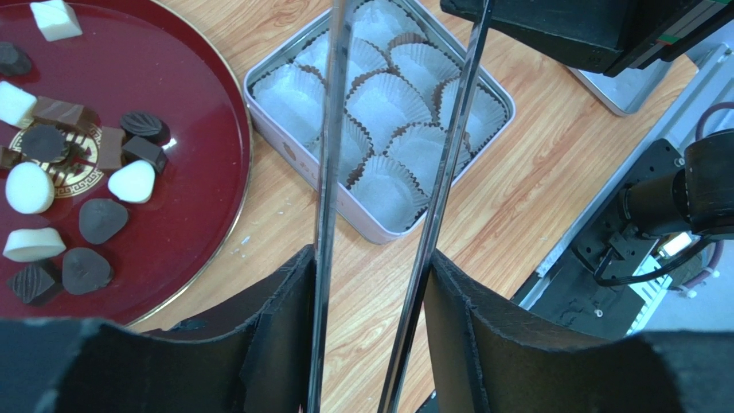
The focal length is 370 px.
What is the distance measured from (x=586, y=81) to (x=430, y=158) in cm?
24.3

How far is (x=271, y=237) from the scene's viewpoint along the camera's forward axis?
327 mm

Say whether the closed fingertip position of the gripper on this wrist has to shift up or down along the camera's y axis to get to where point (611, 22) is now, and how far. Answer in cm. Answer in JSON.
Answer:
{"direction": "up", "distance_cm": 9.2}

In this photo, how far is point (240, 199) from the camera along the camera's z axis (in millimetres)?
304

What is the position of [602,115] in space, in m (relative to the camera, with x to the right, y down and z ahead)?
(0.276, -0.114, 0.441)

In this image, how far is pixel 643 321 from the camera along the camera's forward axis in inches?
15.44

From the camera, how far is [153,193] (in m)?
0.310

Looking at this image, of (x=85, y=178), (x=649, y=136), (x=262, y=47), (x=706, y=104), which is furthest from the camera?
(x=706, y=104)

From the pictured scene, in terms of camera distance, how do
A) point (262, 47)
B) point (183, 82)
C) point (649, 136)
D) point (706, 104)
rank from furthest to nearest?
point (706, 104) > point (649, 136) > point (262, 47) > point (183, 82)

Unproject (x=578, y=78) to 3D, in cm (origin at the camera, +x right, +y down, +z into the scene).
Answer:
(24.8, -15.8, 44.4)

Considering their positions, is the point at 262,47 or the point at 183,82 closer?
the point at 183,82

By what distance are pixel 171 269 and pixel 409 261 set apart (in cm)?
20.5

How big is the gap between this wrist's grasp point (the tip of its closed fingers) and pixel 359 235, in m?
0.198

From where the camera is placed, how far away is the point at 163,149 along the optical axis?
0.318 metres

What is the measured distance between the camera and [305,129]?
342mm

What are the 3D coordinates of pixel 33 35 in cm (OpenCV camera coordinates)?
(-28.5, -14.7, 31.1)

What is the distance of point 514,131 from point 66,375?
43.0 cm

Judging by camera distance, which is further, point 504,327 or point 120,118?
point 120,118

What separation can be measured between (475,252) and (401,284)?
0.083 metres

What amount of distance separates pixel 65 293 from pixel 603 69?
37.7 centimetres

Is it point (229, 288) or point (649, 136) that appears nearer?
point (229, 288)

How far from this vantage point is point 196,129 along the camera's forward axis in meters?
0.327

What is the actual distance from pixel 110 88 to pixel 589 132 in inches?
19.44

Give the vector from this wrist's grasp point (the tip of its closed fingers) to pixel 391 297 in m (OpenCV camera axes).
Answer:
(0.019, 0.061, 0.192)

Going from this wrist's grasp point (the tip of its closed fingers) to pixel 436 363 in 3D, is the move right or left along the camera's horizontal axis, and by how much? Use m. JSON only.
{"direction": "right", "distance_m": 0.021}

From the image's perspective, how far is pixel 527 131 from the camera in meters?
0.412

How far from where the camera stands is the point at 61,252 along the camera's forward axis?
28.4cm
